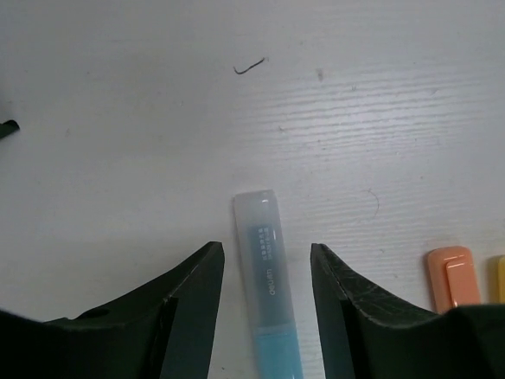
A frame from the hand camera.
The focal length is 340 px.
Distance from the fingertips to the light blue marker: 4.3 cm.
